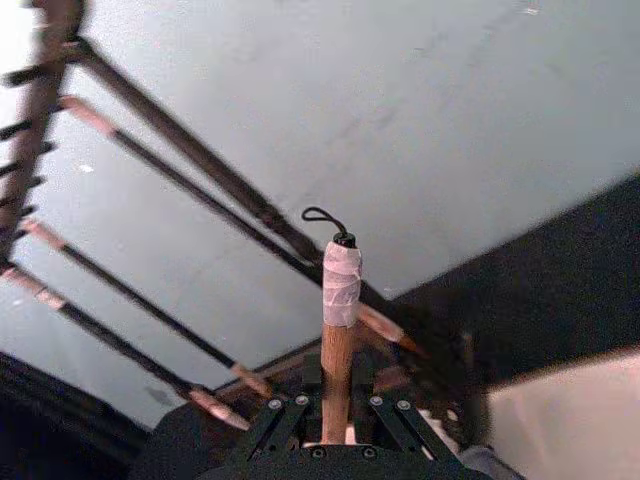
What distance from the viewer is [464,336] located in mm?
303

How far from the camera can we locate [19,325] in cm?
77.5

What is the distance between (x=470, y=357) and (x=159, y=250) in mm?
403

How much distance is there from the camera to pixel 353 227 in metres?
0.414

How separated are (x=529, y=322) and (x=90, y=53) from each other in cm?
32.4

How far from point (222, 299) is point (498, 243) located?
0.366 meters

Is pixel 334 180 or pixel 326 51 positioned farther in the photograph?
pixel 334 180

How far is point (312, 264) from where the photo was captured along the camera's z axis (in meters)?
0.223

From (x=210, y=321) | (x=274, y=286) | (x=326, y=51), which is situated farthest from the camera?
(x=210, y=321)

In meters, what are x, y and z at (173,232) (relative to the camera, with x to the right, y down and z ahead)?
(-0.180, -0.010, 0.492)

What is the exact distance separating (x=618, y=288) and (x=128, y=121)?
44.2 centimetres

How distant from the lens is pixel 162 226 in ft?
1.602

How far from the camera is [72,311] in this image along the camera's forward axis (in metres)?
0.332

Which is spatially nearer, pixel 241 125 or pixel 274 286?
pixel 241 125

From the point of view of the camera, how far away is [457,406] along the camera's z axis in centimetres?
25.3

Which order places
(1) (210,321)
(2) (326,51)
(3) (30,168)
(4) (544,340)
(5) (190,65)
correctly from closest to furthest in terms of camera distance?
(3) (30,168) → (4) (544,340) → (2) (326,51) → (5) (190,65) → (1) (210,321)

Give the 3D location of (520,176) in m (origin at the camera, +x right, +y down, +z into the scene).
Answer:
(0.173, -0.055, 0.334)

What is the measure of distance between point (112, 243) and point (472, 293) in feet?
1.501

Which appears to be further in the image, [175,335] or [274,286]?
[175,335]

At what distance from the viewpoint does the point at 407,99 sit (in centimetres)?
31.7

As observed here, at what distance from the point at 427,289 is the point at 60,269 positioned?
1.803 feet

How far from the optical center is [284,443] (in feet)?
0.374

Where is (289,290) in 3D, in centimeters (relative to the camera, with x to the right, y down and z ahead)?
(-3.6, 6.5, 50.8)
